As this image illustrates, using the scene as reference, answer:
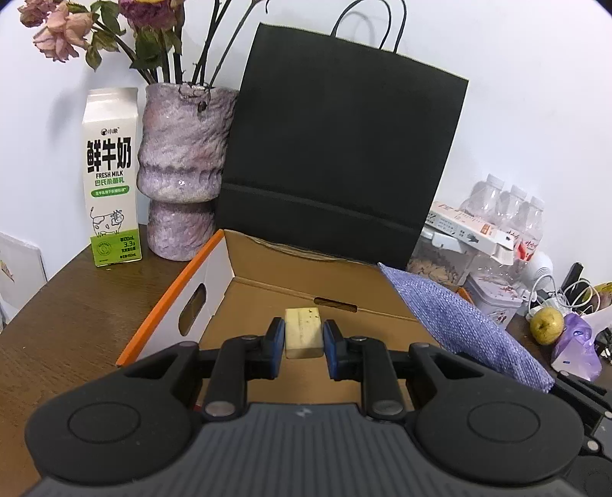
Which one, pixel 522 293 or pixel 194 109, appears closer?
pixel 194 109

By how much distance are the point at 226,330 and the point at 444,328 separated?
222 millimetres

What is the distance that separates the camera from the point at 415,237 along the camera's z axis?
343 millimetres

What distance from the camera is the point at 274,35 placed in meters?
0.246

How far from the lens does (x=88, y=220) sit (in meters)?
0.285

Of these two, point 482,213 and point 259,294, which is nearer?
point 259,294

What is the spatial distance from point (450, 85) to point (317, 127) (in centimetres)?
16.5

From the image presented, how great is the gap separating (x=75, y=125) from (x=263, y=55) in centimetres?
42.0

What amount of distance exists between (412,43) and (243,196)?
343mm

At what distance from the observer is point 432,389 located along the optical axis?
0.068m

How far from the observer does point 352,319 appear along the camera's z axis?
0.356 meters

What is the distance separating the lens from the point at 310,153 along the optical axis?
1.009 feet

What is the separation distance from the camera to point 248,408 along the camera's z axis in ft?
0.198

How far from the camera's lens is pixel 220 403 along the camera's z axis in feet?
0.199

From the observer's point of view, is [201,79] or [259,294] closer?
[201,79]

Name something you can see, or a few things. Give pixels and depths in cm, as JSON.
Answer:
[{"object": "pale yellow block", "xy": [303, 332], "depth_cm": 14.2}, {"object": "milk carton", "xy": [111, 179], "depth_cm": 28.1}, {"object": "black paper bag", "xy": [340, 152], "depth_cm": 30.5}, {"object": "open cardboard box", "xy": [267, 306], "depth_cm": 34.3}, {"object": "purple cloth", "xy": [459, 325], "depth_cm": 14.7}]

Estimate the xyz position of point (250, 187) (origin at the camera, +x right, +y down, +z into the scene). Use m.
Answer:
(-0.064, -0.080, 0.327)

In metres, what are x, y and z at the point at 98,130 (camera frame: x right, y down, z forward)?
(-0.236, -0.144, 0.242)
